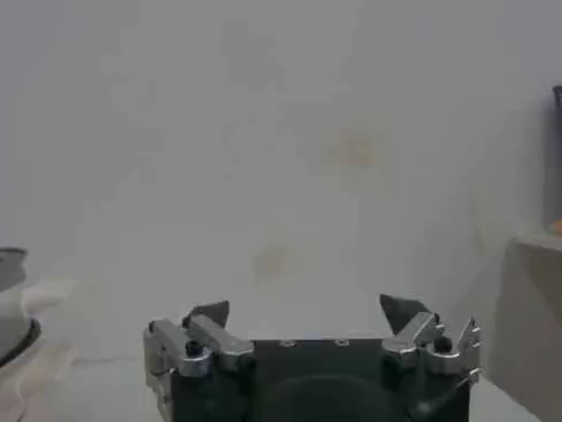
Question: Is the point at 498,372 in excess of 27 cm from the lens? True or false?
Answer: True

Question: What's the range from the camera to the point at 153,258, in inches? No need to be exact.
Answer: 24 in

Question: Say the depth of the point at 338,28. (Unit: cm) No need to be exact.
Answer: 62 cm

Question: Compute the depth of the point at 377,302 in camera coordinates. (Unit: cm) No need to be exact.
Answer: 65 cm

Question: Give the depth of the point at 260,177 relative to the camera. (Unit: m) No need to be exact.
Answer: 0.62 m

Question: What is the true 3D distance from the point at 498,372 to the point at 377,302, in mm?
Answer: 277 mm

